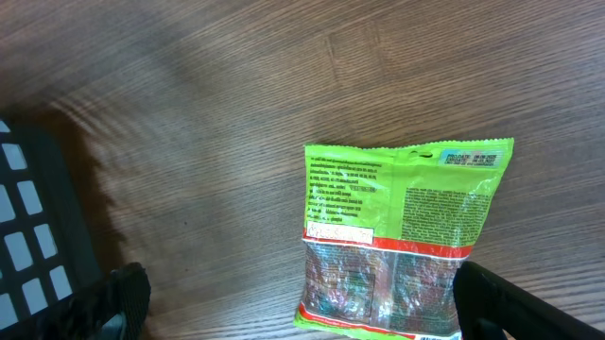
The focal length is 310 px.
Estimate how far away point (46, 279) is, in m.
0.232
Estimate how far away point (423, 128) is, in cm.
23.9
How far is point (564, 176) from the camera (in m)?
0.229
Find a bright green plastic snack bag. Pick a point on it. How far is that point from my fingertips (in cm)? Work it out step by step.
Where the fingertips would meet: pixel (300, 279), depth ~ 9.5 cm
Bright green plastic snack bag: pixel (400, 199), depth ~ 22.0 cm
Ahead = object depth - fingertip depth = 22.0 - 9.5 = 12.5 cm
Right of the fingertips ~ 7.0 cm
Down from the fingertips ~ -1.3 cm
Straight-line distance = sqrt(ahead**2 + right**2 + down**2) = sqrt(12.5**2 + 7.0**2 + (-1.3)**2) = 14.4 cm
